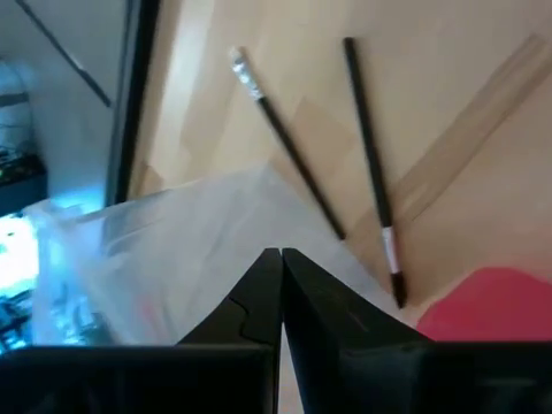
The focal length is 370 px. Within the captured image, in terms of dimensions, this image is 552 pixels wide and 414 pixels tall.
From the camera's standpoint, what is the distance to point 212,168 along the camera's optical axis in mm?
308

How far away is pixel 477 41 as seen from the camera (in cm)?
16.1

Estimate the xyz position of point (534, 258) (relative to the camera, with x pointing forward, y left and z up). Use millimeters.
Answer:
(180, -119, -24)

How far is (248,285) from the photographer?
0.261 feet

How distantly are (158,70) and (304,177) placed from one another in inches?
6.29

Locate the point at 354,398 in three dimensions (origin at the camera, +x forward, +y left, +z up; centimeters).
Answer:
(5.7, -1.2, -2.9)

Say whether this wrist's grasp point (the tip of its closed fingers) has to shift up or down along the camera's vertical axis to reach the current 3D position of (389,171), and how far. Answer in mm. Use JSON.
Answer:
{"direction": "up", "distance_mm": 37}

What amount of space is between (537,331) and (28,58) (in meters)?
3.231

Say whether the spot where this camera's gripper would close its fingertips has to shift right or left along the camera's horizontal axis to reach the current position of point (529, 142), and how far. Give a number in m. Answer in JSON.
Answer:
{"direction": "right", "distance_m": 0.103}

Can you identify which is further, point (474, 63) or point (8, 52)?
point (8, 52)

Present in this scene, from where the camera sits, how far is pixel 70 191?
294.1cm

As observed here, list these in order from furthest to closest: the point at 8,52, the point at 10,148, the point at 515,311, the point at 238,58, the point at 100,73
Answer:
the point at 10,148
the point at 8,52
the point at 100,73
the point at 238,58
the point at 515,311

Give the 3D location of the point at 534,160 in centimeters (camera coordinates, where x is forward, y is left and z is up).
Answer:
(16.5, -10.9, 2.0)

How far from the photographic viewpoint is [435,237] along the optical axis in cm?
20.7

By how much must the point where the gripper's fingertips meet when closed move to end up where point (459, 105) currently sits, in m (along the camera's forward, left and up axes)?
(0.065, -0.080, 0.064)

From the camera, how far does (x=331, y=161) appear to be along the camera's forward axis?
0.231 m

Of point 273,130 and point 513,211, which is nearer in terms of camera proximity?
point 513,211

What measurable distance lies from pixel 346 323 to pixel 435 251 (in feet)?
0.534

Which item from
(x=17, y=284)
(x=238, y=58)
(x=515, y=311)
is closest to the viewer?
(x=515, y=311)

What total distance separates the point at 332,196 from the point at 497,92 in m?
0.105

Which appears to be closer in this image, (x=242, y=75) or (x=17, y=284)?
(x=242, y=75)

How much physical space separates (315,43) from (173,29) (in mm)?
126

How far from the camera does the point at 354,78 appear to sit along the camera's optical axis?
19.9 cm

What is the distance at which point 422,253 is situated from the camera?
0.707 ft

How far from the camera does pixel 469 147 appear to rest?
7.05 inches

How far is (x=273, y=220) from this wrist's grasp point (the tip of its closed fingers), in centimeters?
17.4

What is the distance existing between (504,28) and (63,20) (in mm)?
2481
